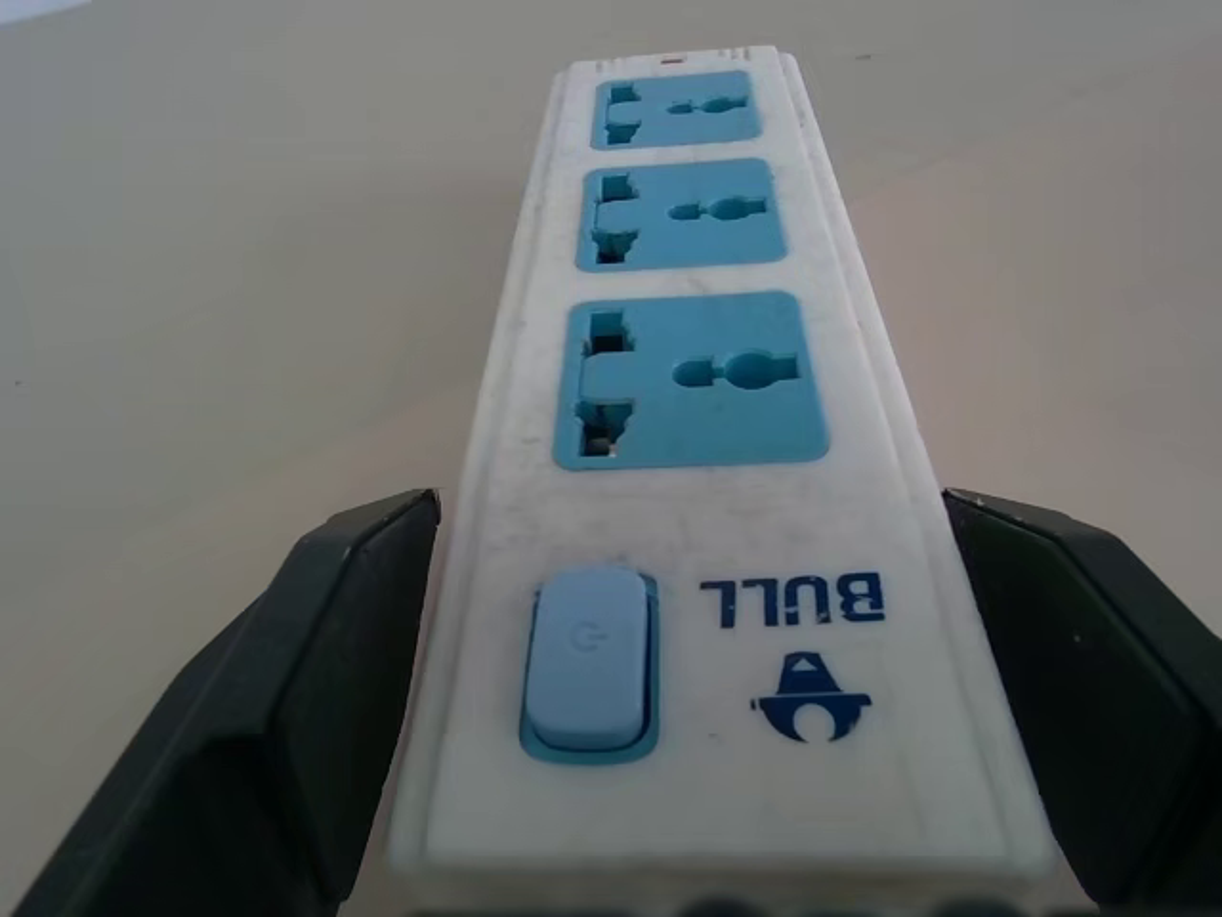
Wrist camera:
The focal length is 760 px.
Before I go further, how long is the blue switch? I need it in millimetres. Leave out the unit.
18
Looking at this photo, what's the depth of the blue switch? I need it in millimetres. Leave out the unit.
66
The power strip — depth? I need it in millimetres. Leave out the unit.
68
